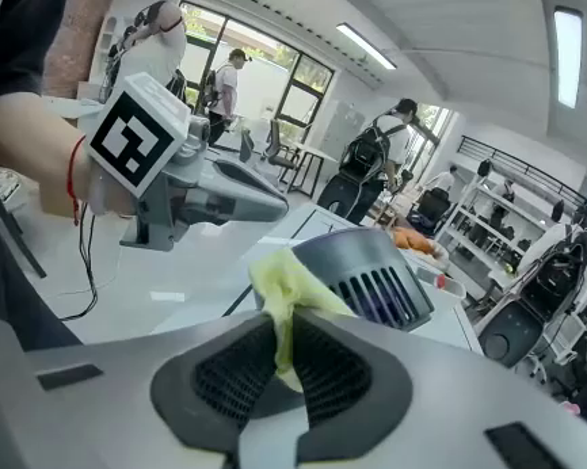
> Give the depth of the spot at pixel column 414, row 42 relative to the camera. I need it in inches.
It's 74.5 in away.
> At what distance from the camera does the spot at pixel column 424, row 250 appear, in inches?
It's about 98.5 in away.
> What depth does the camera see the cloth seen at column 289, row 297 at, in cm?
I'd estimate 10.5 cm.
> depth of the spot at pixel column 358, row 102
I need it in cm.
About 417.9 cm from the camera.
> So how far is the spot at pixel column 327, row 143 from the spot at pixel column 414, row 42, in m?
Roughly 2.518 m.
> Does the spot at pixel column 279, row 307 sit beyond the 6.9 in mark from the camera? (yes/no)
No.
